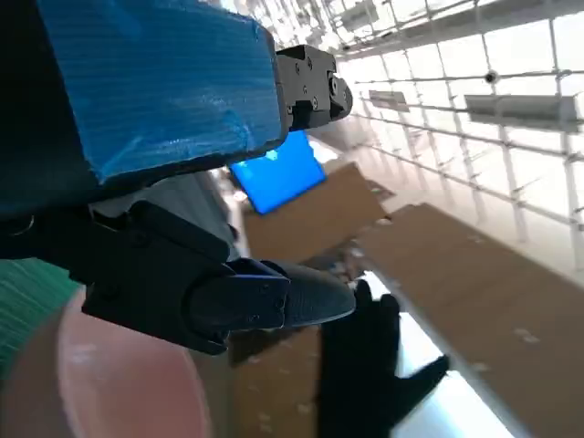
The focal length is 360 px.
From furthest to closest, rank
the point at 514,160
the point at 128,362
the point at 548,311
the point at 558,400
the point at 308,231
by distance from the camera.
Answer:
the point at 308,231 → the point at 514,160 → the point at 548,311 → the point at 558,400 → the point at 128,362

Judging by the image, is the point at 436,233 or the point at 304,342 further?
the point at 436,233

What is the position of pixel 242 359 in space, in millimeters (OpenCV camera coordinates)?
(-410, 1161, 3004)

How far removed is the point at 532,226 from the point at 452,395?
1963mm

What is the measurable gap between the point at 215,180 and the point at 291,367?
5.688 feet

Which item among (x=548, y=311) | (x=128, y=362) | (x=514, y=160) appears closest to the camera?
(x=128, y=362)

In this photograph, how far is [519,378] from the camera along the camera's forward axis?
209.2 centimetres

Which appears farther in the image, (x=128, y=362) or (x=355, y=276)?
(x=355, y=276)

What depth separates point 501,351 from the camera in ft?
7.436

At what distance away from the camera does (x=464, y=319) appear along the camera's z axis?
2568 millimetres

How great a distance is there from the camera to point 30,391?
0.225 meters

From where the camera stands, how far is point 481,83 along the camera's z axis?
3298 mm

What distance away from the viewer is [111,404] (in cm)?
35.0

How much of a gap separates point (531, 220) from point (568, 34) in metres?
1.710

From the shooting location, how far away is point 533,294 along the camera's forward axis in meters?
2.515

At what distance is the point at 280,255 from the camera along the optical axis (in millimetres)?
4032

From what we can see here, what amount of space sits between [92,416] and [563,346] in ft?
8.647

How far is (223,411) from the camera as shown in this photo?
2445 millimetres

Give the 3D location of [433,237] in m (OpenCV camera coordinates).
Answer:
(1.386, 0.160, 3.464)

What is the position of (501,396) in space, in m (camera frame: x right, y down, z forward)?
(1.222, 1.019, 2.057)

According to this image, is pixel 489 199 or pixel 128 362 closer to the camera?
pixel 128 362

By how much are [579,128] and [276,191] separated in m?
2.529

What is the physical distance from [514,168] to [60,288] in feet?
12.888
